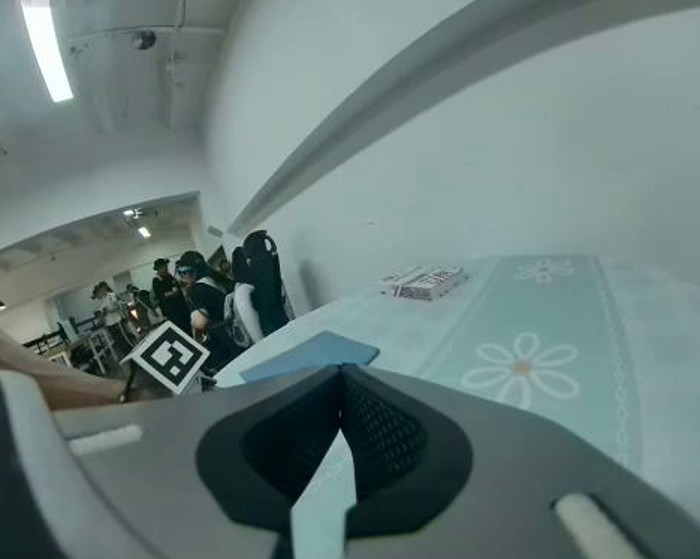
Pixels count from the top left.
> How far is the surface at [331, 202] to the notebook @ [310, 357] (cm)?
101.7 cm
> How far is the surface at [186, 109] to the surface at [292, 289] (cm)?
259.4 cm
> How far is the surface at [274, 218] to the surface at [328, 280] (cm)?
77.8 cm
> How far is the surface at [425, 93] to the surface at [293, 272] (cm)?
159.6 cm
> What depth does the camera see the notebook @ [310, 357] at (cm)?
41.9 cm
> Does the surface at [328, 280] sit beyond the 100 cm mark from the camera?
yes
